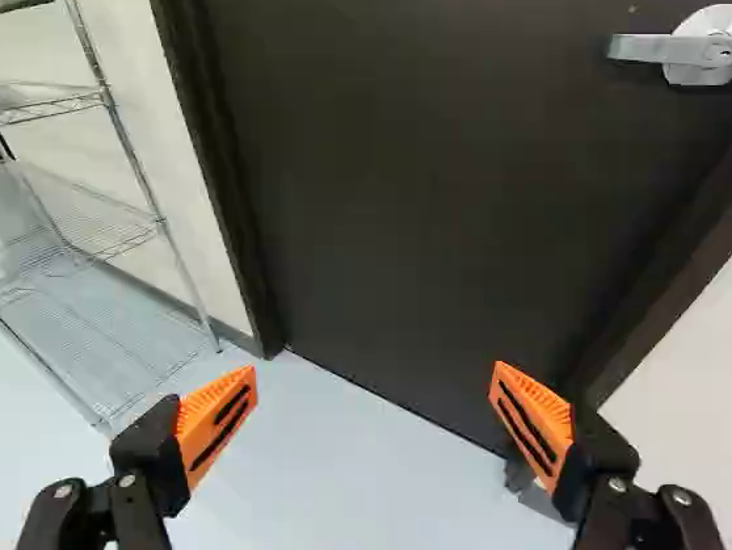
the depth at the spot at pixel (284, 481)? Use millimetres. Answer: Roughly 903 mm.
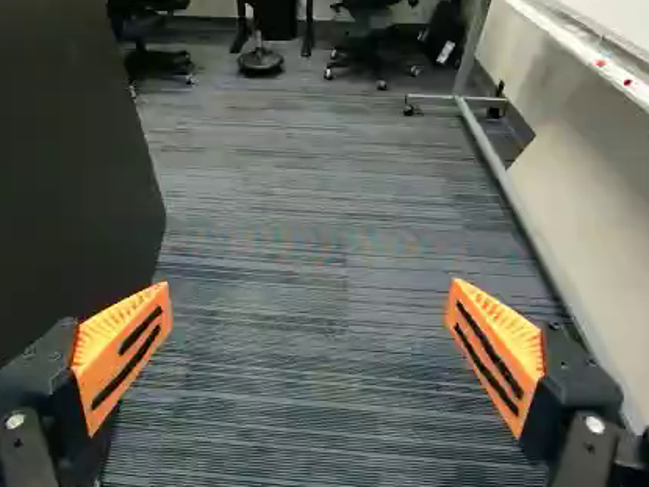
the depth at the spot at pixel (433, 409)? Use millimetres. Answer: Roughly 1027 mm.
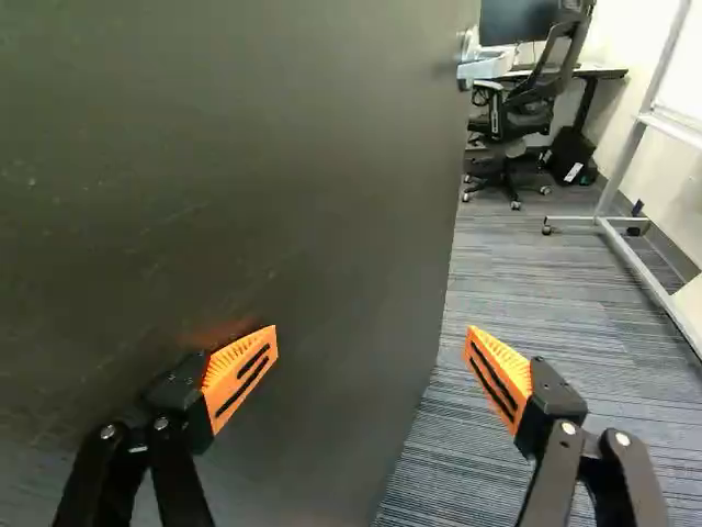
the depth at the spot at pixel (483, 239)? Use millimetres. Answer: Roughly 1711 mm.
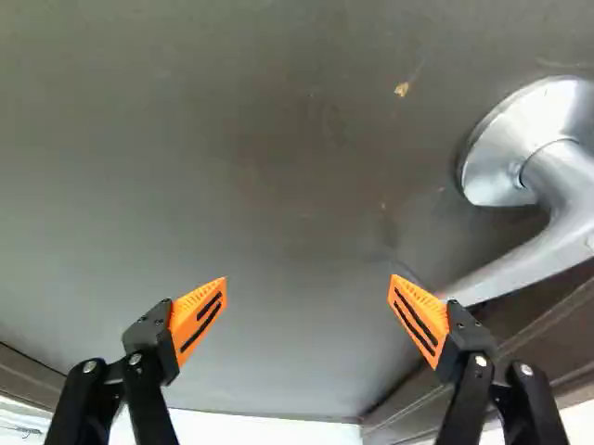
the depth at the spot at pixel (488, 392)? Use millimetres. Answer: Roughly 91 mm.
